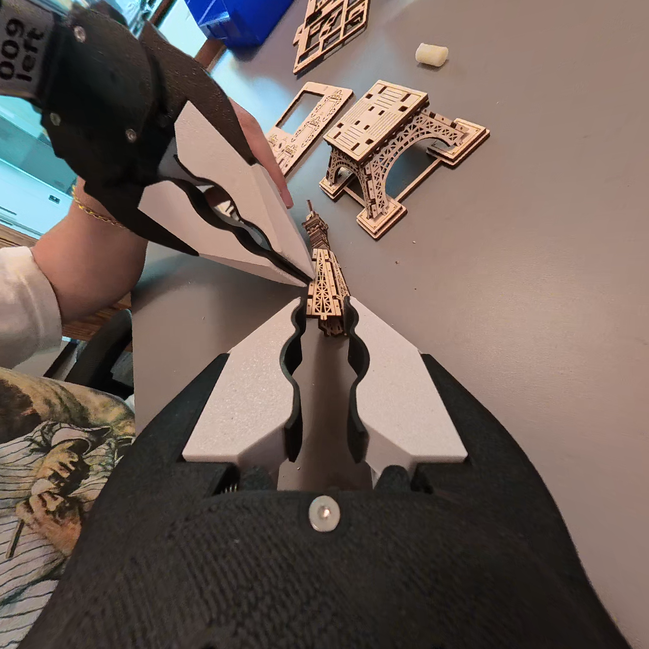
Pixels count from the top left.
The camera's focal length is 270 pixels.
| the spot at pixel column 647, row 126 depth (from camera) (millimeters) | 115 |
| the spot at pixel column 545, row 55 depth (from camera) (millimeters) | 153 |
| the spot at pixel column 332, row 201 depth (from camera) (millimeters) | 212 |
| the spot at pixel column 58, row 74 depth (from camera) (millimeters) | 132 |
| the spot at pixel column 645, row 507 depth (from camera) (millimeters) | 83 |
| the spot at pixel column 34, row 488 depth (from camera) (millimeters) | 233 |
